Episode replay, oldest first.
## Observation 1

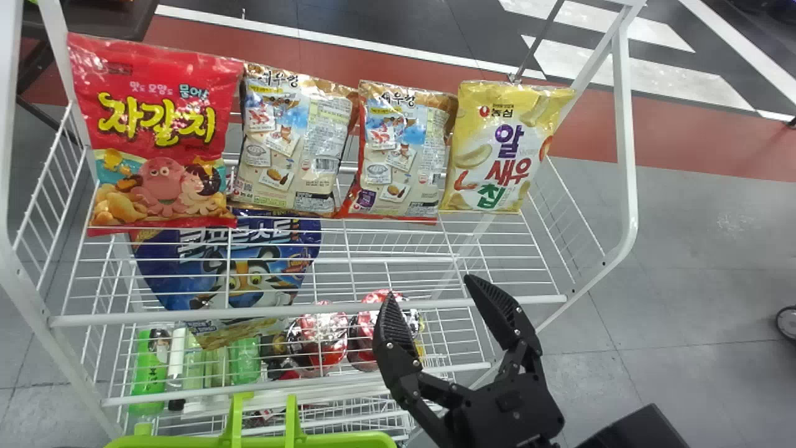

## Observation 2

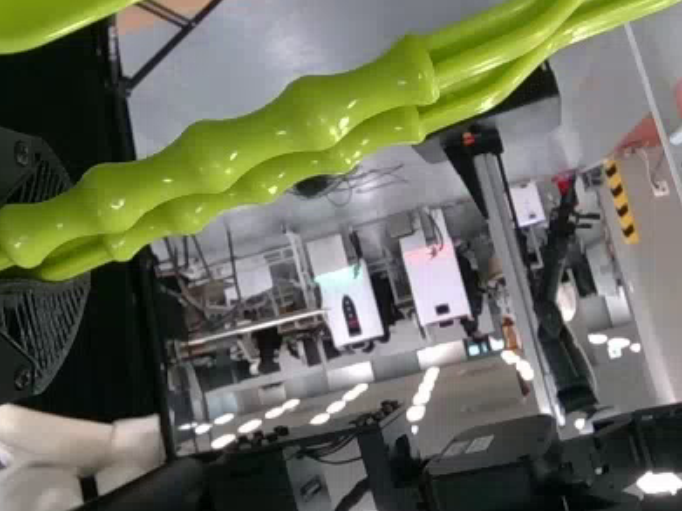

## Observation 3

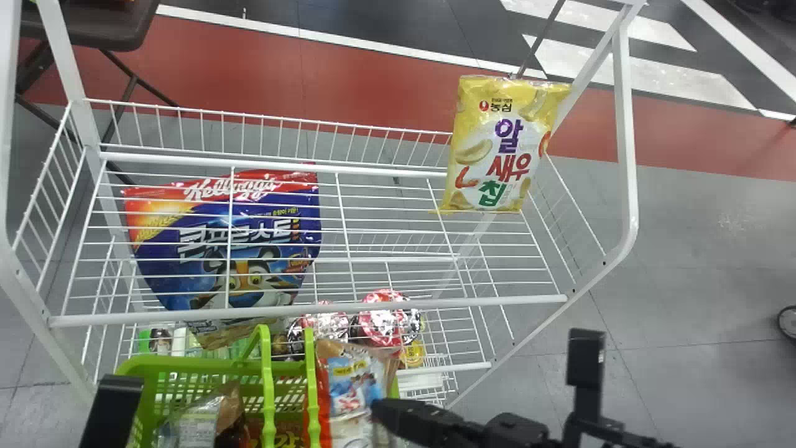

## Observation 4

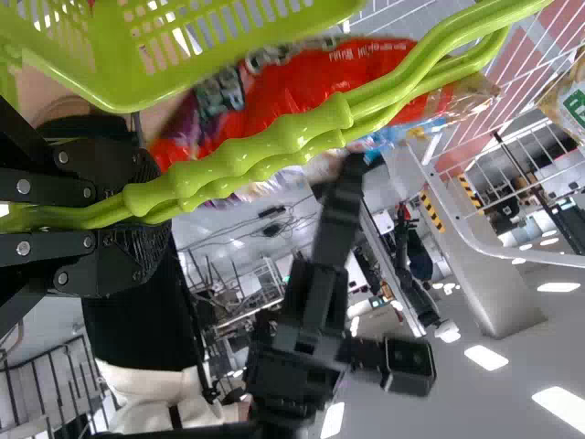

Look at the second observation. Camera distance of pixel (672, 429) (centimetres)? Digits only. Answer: 27.9
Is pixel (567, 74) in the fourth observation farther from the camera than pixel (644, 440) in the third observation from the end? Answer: Yes
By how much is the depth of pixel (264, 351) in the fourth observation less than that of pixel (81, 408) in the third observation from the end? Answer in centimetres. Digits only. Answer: 88.8
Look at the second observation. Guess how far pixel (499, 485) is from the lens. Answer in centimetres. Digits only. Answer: 25.4
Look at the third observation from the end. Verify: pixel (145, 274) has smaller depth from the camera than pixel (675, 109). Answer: No
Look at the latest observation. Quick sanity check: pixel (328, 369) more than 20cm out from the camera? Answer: Yes
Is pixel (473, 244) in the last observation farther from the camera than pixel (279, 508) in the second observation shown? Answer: Yes
